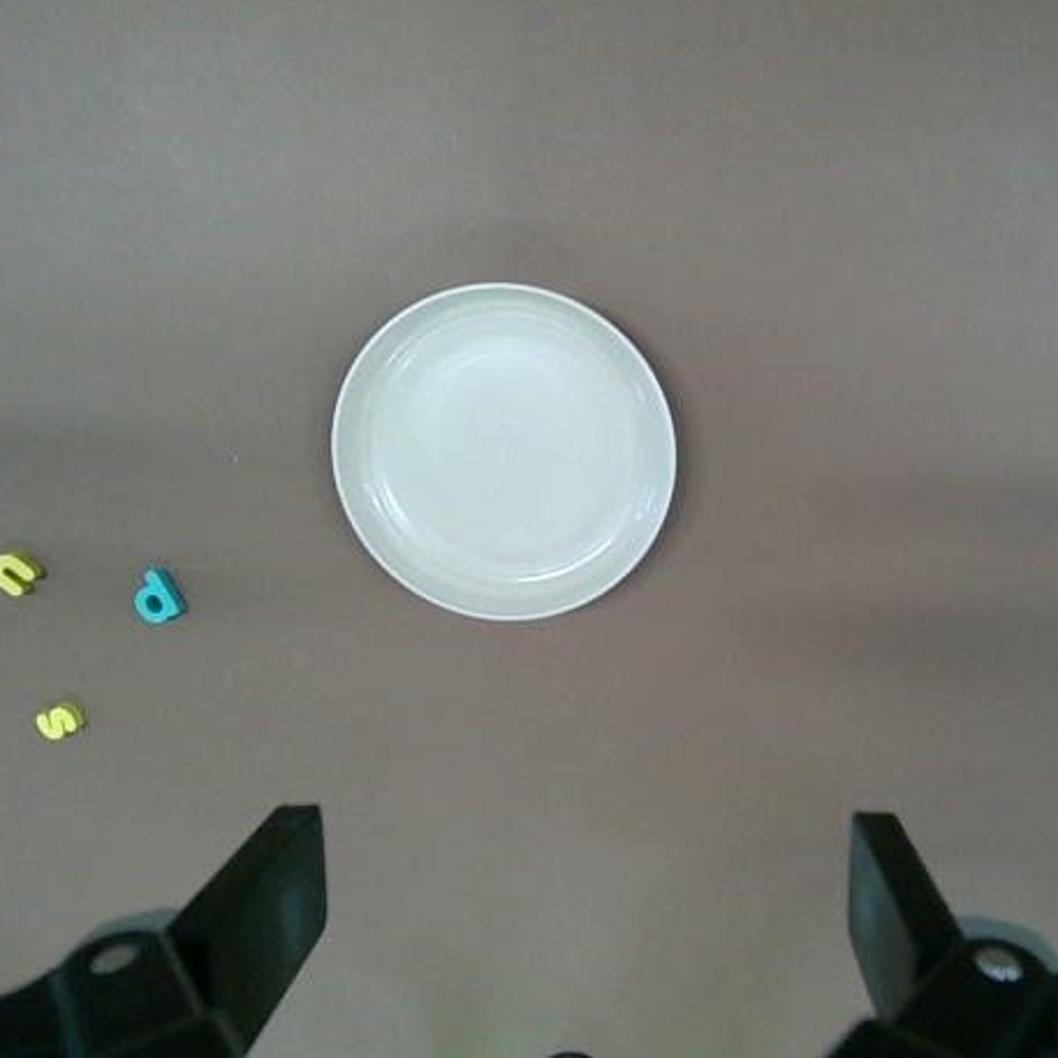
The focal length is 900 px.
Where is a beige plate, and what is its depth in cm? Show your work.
Location: (505, 450)
Opposite edges: (332, 451), (677, 451)
Size in the image = 677 - 332 = 345 px
Physical size ≈ 20.1 cm
Distance from the camera = focal length * physical size / size in the image = 900 * 20.1 / 345 = 52.4 cm
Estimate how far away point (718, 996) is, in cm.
63.9
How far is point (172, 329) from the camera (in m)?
0.529
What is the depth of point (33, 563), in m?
0.564
